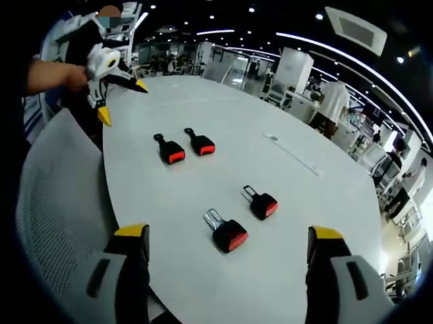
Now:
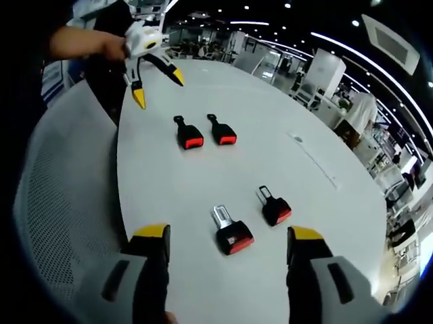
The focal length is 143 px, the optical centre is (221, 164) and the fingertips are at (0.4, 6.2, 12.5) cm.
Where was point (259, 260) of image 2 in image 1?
[257, 253]
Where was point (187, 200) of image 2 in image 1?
[179, 209]
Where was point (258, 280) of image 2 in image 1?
[260, 272]
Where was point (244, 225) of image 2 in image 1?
[236, 222]
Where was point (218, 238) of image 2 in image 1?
[215, 239]
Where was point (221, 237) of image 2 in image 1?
[217, 237]
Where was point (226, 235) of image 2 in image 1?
[222, 234]
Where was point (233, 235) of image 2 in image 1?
[228, 233]
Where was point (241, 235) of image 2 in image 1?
[235, 232]
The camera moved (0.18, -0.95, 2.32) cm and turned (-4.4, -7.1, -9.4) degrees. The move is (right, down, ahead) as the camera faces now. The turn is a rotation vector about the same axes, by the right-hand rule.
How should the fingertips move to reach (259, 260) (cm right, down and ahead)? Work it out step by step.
Match in image 1: (257, 253)
Lens distortion: too large to triangulate
Depth ≈ 19.7 cm
Right of the camera ≈ 6.4 cm
Down from the camera ≈ 16.4 cm
Offset = (right, down, depth) - fingertips = (6.4, 16.4, 19.7) - (0.4, 6.2, 12.5) = (6.0, 10.2, 7.2) cm
Would closing now pinch that exact spot? no
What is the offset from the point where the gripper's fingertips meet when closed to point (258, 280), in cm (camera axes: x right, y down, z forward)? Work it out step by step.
Match in image 1: (260, 272)
Lens distortion: too large to triangulate
Depth ≈ 17.2 cm
Right of the camera ≈ 6.0 cm
Down from the camera ≈ 19.0 cm
Offset = (right, down, depth) - fingertips = (6.0, 19.0, 17.2) - (0.4, 6.2, 12.5) = (5.6, 12.8, 4.7) cm
Would closing now pinch that exact spot? no
